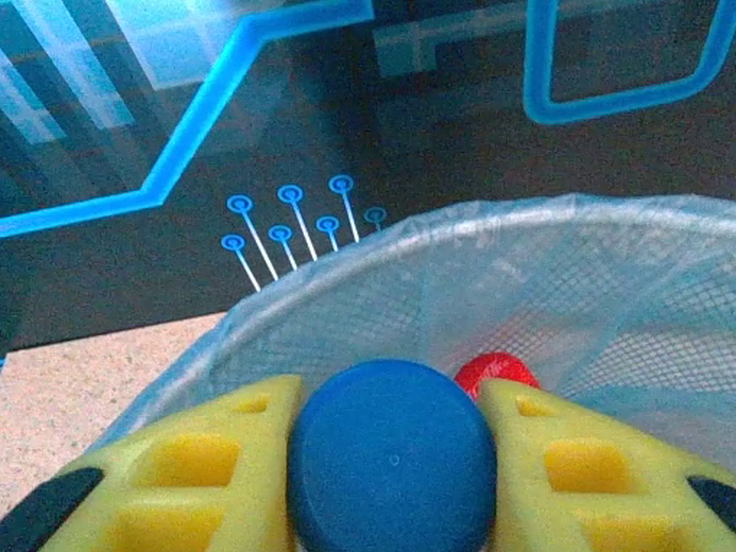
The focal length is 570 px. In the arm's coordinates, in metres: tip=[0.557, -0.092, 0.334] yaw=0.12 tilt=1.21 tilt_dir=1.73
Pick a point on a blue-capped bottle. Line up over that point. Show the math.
Blue-capped bottle: at (391, 461)
Spot straight below the gripper: (390, 413)
Gap right in the picture ~ 0.002 m
Gap up in the picture ~ -0.011 m
Picture right, in the arm's axes = (cos(yaw), sin(yaw)) = (cos(0.12), sin(0.12)) = (0.993, 0.120)
Picture up, in the arm's axes = (-sin(yaw), cos(yaw)) = (-0.120, 0.993)
Move = gap right * picture right + gap up * picture up = 0.002 * (0.993, 0.120) + (-0.011) * (-0.120, 0.993) = (0.003, -0.011) m
Target = tip + move = (0.557, -0.092) + (0.003, -0.011) = (0.560, -0.103) m
Distance to move = sqrt(0.003**2 + (-0.011)**2) = 0.011 m
Lined up already (within 0.02 m)? 0.011 < 0.02, so yes
